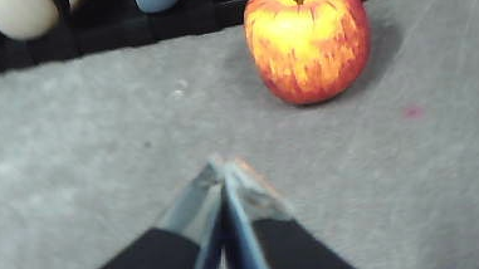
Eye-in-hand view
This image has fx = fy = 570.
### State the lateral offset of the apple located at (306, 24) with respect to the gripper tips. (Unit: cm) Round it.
right: 4 cm

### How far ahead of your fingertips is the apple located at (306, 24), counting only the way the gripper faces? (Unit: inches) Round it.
6 in

